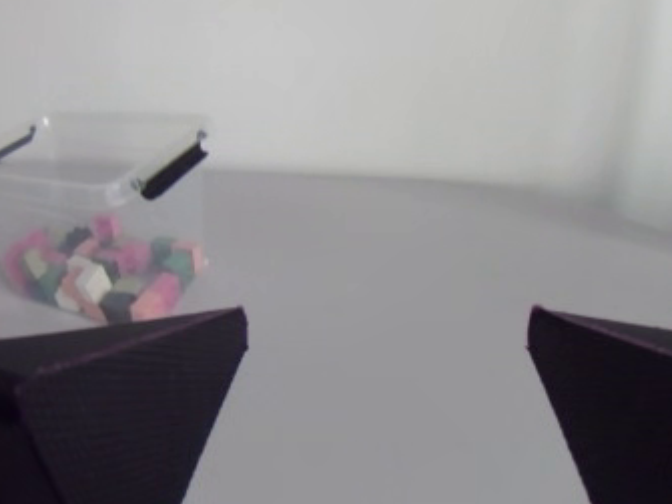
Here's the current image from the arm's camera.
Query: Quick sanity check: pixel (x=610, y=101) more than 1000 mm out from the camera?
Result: No
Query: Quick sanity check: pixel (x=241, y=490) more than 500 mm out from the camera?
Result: No
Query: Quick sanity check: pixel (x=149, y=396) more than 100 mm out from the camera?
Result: No
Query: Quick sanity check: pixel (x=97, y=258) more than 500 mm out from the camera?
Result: No
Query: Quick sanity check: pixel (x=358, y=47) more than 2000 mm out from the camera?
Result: No
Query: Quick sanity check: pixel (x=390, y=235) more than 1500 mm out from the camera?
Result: No
